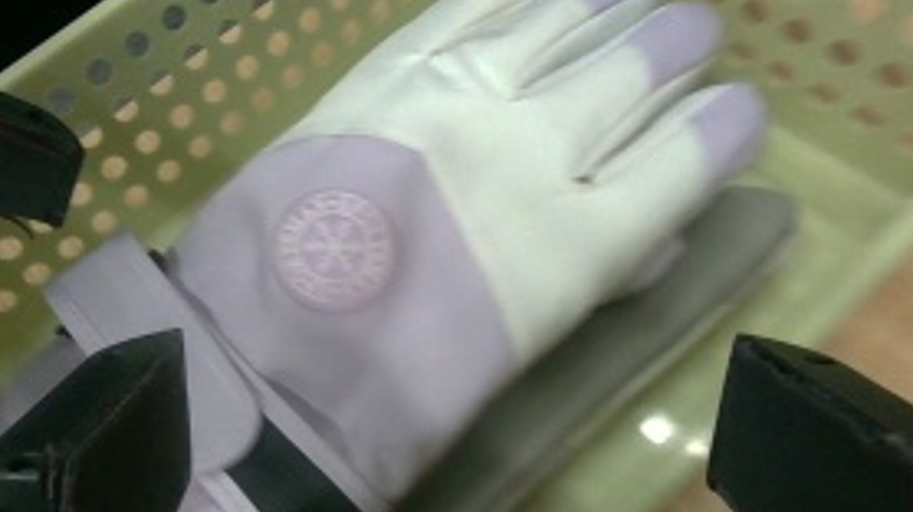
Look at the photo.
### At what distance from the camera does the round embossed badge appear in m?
~0.171 metres.

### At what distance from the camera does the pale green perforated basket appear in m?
~0.194 metres.

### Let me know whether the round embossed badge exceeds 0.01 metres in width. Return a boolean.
True

